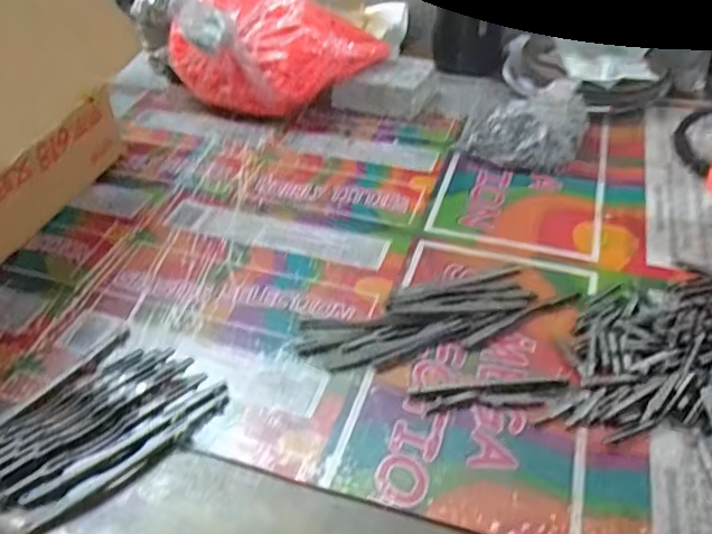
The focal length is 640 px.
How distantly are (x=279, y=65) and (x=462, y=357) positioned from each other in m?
0.288

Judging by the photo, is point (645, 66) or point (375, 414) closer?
point (375, 414)

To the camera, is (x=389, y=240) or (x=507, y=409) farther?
(x=389, y=240)

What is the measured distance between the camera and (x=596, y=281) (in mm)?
376

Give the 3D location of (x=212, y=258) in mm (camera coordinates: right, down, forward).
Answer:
(-91, -6, 401)

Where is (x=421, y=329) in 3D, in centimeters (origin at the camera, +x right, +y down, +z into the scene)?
(3.5, 3.4, 34.8)

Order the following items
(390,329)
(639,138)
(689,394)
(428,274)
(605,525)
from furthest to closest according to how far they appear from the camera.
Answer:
(639,138) → (428,274) → (390,329) → (689,394) → (605,525)

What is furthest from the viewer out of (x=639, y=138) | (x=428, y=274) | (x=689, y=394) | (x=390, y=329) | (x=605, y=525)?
(x=639, y=138)

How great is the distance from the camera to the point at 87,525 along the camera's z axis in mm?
267

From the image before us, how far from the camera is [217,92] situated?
527 millimetres

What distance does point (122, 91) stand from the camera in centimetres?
58.2

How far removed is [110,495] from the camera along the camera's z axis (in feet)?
0.912

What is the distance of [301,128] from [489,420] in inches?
11.99

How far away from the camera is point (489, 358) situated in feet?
1.108

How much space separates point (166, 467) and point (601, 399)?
207 mm

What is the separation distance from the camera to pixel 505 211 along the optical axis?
0.434m

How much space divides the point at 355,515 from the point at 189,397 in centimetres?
10.1

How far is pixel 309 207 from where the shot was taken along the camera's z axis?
1.445ft

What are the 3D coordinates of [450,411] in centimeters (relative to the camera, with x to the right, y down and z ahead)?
(4.6, 7.0, 31.2)

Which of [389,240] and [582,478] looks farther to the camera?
[389,240]

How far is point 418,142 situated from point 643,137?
172 mm

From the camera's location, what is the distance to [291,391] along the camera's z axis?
322 millimetres
